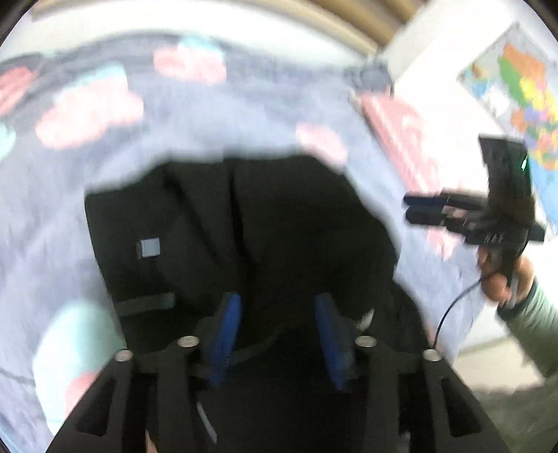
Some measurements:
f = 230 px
Prompt: Give me the range from the camera to the spot at (363,134). Measure in cm. Answer in JSON.
Response: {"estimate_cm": 72.7}

Prompt: Range to the spot at (308,112)? Measure in cm. Answer in JSON.
Response: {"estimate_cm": 61.2}

Prompt: From the camera's point of view, is the spot at (431,153) or the spot at (112,215) farther away? Answer in JSON.
Response: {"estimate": "spot at (431,153)"}

Prompt: How far off is the spot at (89,253) from whoever took this picture? Measure in cm. Answer in JSON.
Response: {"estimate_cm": 20.5}

Prompt: How far back from the lens is the spot at (285,77)? Measure in cm. Answer in JSON.
Response: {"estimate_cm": 64.0}

Prompt: Tell me the distance from the viewpoint to the spot at (122,87). Measure in cm. Answer in JSON.
Response: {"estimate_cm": 33.9}

